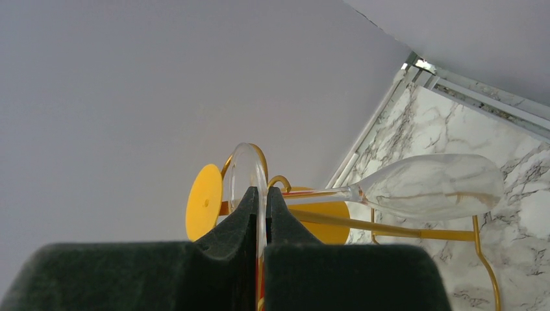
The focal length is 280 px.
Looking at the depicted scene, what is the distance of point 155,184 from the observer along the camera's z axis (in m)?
0.48

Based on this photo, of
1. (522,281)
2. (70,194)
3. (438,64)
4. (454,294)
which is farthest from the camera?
(438,64)

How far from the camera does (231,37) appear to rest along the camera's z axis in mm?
401

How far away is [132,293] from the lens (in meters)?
0.03

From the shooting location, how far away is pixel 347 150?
23.53 inches

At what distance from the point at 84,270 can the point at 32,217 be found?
0.54 metres

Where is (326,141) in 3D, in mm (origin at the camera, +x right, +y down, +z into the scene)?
(104, -29, 566)

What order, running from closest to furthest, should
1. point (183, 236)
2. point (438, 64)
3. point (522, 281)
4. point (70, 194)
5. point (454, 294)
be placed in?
1. point (522, 281)
2. point (454, 294)
3. point (70, 194)
4. point (438, 64)
5. point (183, 236)

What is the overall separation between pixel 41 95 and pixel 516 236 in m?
0.62

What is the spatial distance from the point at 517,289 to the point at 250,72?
444 mm

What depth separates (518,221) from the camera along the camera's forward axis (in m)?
0.34

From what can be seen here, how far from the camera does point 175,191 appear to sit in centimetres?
50.1

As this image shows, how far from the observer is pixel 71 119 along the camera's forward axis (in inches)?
15.12

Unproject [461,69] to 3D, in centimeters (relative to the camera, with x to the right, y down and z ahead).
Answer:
(29.6, -13.6, 44.2)

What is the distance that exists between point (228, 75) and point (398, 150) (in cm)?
31.8

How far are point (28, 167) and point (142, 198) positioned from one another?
0.16 m

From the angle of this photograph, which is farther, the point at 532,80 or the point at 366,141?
the point at 366,141

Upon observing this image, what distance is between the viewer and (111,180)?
0.45 m

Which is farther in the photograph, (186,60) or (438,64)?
(438,64)

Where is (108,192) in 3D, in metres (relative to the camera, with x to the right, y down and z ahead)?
(-0.270, 0.060, 0.456)

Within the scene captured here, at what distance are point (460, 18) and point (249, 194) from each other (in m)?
0.30

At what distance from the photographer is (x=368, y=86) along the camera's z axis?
534 mm

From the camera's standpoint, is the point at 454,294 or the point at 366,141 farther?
the point at 366,141
